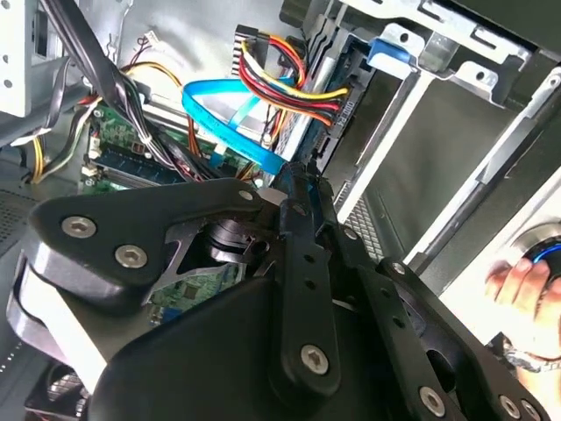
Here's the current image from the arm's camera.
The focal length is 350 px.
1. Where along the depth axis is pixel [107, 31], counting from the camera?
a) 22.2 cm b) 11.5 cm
a) 22.2 cm
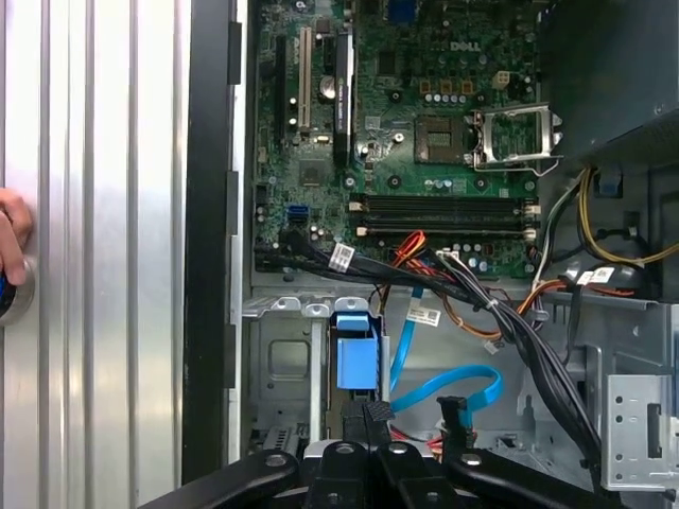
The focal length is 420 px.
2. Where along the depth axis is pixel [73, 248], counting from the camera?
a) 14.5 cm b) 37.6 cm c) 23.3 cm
b) 37.6 cm
